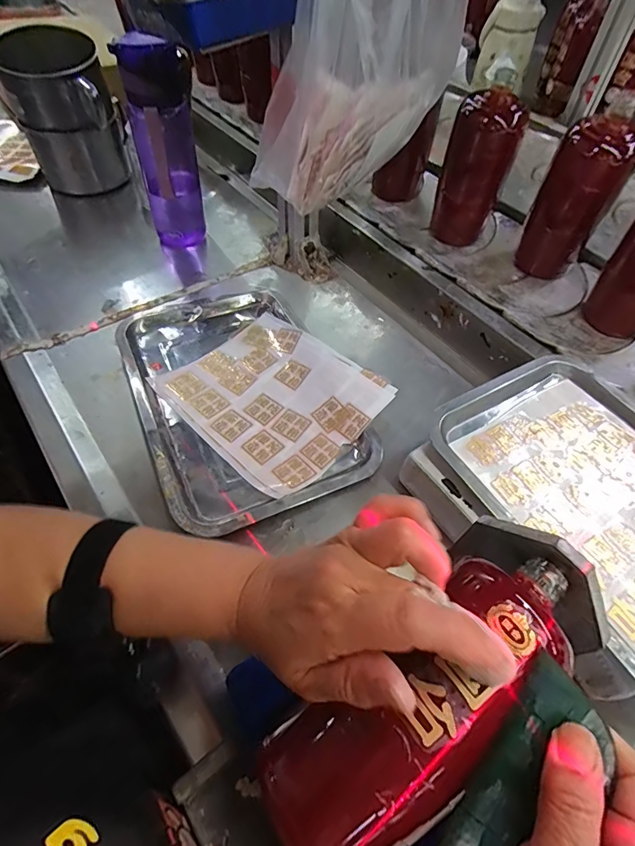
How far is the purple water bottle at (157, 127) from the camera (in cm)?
52.5
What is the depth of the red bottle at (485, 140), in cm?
54.8
